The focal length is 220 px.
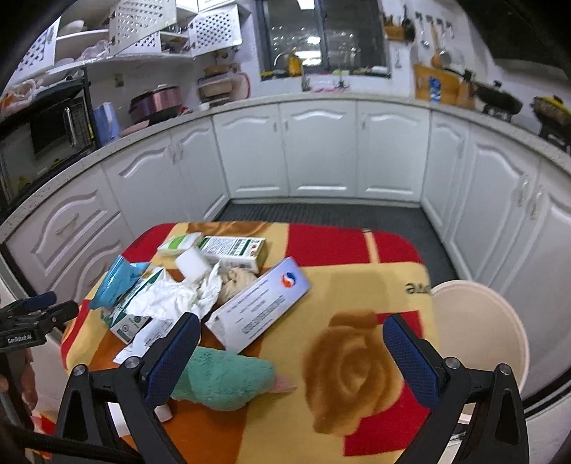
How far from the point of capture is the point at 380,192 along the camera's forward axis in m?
1.342

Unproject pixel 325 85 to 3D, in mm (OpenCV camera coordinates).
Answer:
(290, -1288, 1305)

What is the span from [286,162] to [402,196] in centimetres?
81.0

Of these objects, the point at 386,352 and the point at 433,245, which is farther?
the point at 433,245

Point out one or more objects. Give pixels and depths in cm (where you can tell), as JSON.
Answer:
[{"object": "green fuzzy cloth", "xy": [228, 382], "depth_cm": 14.7}, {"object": "green-and-white box", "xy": [236, 250], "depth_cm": 30.6}, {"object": "long white box", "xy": [261, 303], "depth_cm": 23.5}, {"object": "beige bin", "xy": [478, 321]}]

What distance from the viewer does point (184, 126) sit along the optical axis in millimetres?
959

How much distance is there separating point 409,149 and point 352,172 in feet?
1.364

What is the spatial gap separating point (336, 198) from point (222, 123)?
92.4cm

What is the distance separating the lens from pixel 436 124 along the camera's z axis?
2.850ft

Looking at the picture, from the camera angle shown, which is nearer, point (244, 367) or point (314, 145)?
point (244, 367)

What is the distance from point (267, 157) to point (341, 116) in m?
0.549

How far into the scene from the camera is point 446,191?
35.75 inches

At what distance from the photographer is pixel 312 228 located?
380 millimetres

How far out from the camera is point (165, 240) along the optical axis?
41.2 cm

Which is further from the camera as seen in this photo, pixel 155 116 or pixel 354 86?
pixel 354 86

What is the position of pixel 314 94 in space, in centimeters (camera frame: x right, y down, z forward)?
(15.7, -90.7, 100.7)

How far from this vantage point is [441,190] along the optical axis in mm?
968

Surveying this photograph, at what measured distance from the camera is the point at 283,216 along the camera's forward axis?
1.414m
